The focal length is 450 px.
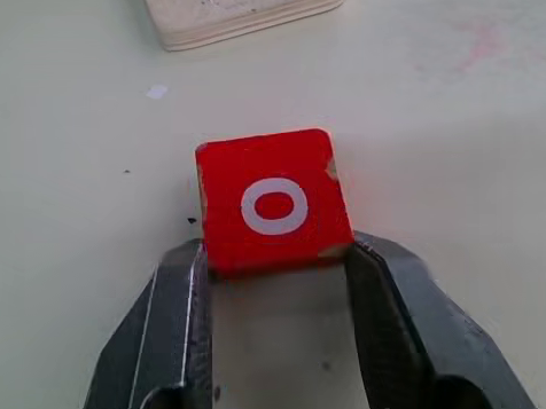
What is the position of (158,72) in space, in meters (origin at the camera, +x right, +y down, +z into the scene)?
(-0.033, -0.038, 0.129)

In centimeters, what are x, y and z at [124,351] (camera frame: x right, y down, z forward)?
(-2.2, 2.1, 6.3)

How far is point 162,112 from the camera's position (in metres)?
0.123

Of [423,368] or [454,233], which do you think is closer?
[423,368]

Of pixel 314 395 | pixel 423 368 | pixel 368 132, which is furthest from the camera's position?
pixel 368 132

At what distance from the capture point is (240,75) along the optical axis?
0.129 meters

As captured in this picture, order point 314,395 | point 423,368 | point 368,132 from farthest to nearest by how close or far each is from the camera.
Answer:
point 368,132, point 314,395, point 423,368

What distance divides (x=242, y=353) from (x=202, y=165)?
1.68 inches

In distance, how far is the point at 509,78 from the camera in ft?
0.425

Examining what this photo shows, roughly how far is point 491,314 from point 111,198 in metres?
0.092

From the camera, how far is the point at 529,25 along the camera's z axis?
139 millimetres

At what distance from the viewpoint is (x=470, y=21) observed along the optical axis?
0.140 metres

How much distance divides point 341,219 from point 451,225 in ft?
0.100

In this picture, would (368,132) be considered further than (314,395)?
Yes

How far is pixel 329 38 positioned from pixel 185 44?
0.042 meters

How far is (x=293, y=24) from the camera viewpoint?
5.42 inches

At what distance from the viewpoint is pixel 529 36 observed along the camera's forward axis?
13.7 centimetres

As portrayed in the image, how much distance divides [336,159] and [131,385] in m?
0.079

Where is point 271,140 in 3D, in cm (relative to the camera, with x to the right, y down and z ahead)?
(-0.1, -1.4, 10.3)

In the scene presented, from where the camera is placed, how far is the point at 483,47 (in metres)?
0.135

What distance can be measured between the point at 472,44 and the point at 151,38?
0.307ft

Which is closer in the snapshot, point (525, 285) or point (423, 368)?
point (423, 368)

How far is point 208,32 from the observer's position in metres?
0.135
